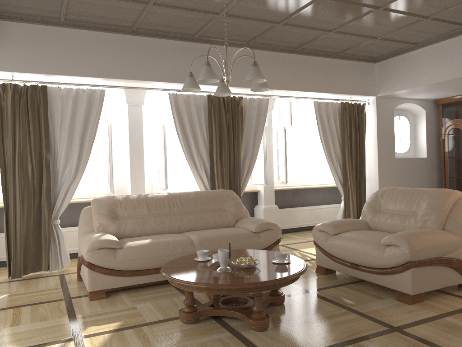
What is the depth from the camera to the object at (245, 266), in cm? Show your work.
Edge pixels: (231, 263), (260, 262)
Actual size across the line of sight ~ 22.5 cm
Size in pixels = sqrt((260 - 231)**2 + (263 - 262)**2) = 29 px
Focal length ~ 400 px
Distance = focal length * actual size / size in pixels = 400 * 22.5 / 29 = 310.3 cm
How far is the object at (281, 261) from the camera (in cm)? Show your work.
Edge pixels: (272, 262), (290, 260)
Actual size across the line of sight ~ 14.4 cm
Size in pixels = sqrt((290 - 272)**2 + (262 - 260)**2) = 18 px
Distance = focal length * actual size / size in pixels = 400 * 14.4 / 18 = 320.0 cm
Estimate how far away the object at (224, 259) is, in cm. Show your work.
Edge pixels: (223, 248), (223, 273)
Actual size across the line of sight ~ 18.6 cm
Size in pixels = 273 - 248 = 25 px
Distance = focal length * actual size / size in pixels = 400 * 18.6 / 25 = 297.6 cm
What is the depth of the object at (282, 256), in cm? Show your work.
Edge pixels: (275, 254), (287, 254)
Actual size across the line of sight ~ 10.1 cm
Size in pixels = 287 - 275 = 12 px
Distance = focal length * actual size / size in pixels = 400 * 10.1 / 12 = 336.7 cm
